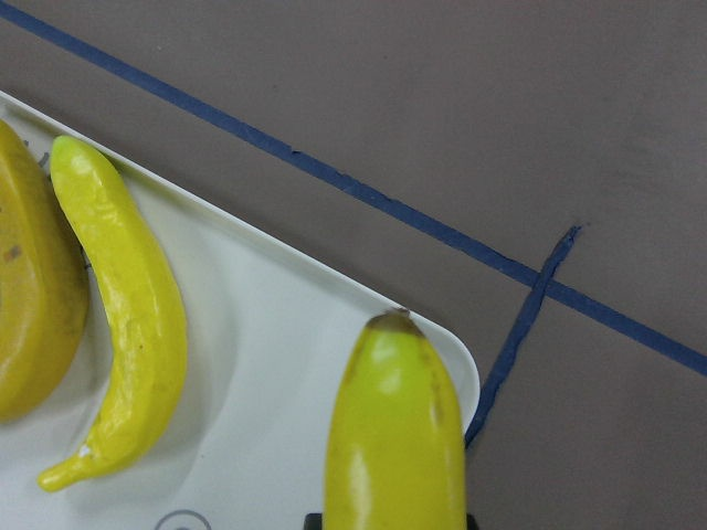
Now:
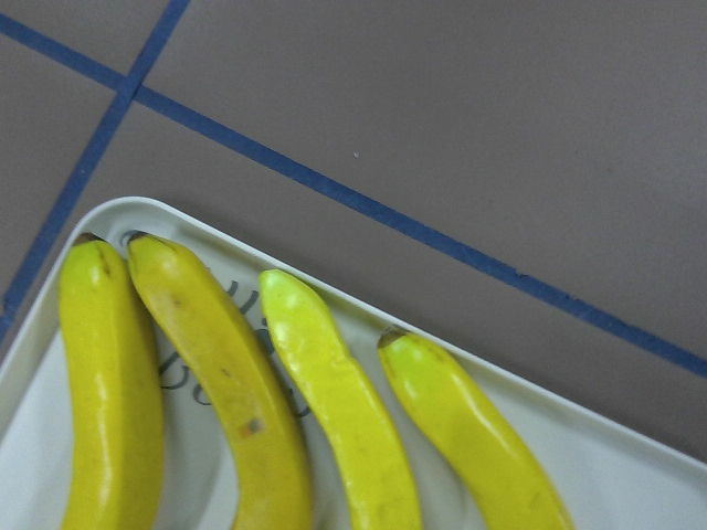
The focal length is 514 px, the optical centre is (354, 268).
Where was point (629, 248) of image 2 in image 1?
[399, 131]
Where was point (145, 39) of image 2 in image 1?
out of view
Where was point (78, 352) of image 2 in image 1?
out of view
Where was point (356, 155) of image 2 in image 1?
[160, 47]
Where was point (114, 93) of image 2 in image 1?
out of view
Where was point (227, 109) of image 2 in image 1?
[57, 11]
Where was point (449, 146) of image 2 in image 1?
[241, 39]
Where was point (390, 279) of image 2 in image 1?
[177, 153]
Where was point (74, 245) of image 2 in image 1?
out of view
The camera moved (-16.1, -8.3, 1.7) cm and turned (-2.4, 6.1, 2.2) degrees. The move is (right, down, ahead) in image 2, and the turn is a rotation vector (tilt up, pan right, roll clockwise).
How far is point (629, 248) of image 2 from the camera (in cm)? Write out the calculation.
Same point in image 1: (399, 131)
Lens distortion: small
Corrected for the turn = (399, 131) rotated by (2.4, -6.1, -2.2) degrees = (339, 108)
Disparity in x = 339 - 629 = -290 px
Pixels from centre = 339 - 354 = -15 px
Depth = (focal length * move right - pixels from centre * move ahead) / disparity = (514 * (-16.1) - (-15) * 1.7) / (-290) = (-8275.4 - (-25.5)) / (-290) = -8249.9 / (-290) = 28.4 cm
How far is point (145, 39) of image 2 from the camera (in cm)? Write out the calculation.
Same point in image 1: out of view, so can't triangulate
Depth by eye ~ 28.4 cm
